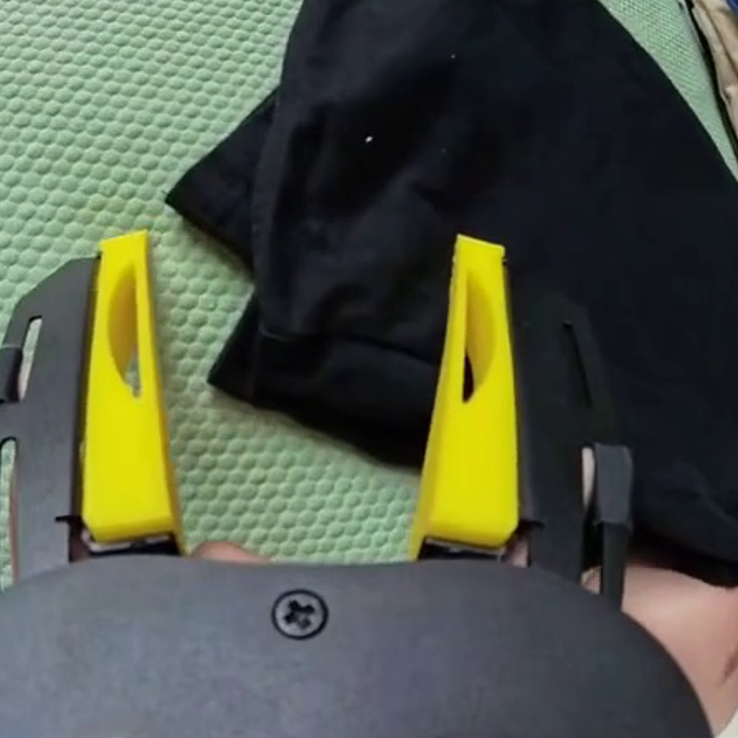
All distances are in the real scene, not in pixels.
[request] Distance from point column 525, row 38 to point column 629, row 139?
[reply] approximately 4.2 in
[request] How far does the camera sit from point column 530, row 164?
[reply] approximately 9.4 in
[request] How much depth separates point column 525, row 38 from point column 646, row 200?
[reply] approximately 2.0 in
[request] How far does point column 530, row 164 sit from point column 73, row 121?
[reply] approximately 9.4 in
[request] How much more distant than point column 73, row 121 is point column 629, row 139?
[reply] approximately 4.8 in
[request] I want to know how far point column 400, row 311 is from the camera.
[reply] approximately 8.0 in
